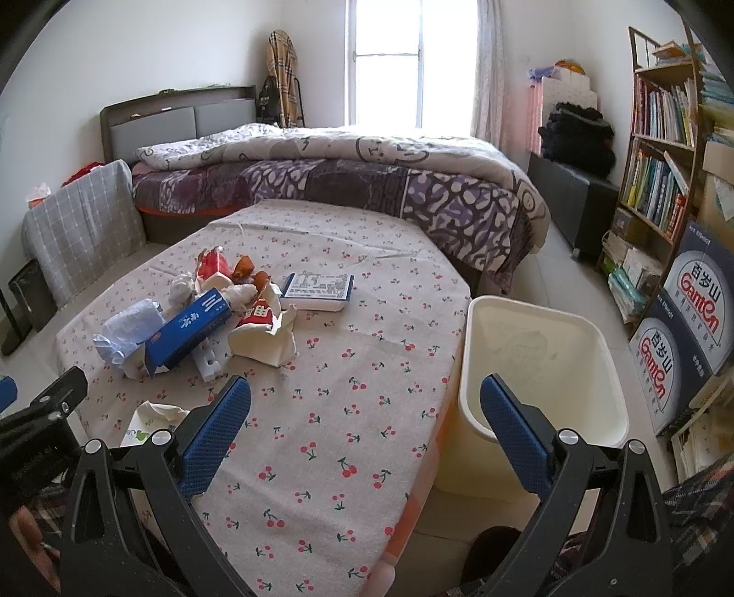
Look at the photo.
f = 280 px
quick check: the spot at (197,238) or the spot at (537,110) closer to cam? Tell me briefly.

The spot at (197,238).

the spot at (430,170) or the spot at (573,171) nearer to camera
Answer in a sentence.

The spot at (430,170) is nearer the lens.

the depth at the spot at (332,478) (m)? Tell me briefly.

Looks like 0.188 m.

